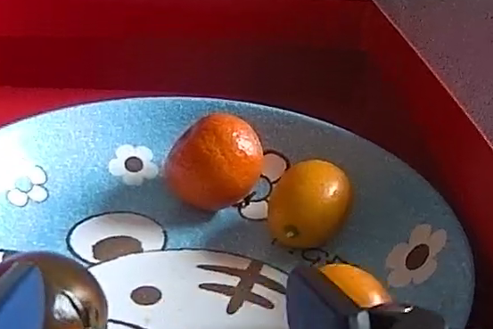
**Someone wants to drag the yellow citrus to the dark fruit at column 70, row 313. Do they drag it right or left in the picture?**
left

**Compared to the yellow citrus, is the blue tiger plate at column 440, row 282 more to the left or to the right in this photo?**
right

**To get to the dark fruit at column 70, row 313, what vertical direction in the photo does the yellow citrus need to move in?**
down

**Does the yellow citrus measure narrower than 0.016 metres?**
no

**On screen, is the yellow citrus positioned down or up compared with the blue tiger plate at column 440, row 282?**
up

